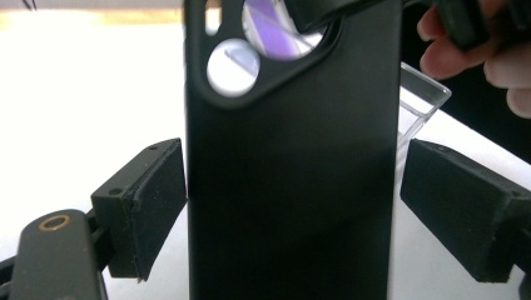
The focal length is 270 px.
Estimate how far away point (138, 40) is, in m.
0.33
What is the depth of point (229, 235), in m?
0.09
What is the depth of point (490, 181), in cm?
6.4
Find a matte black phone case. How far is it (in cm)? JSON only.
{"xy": [292, 143], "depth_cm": 9.9}
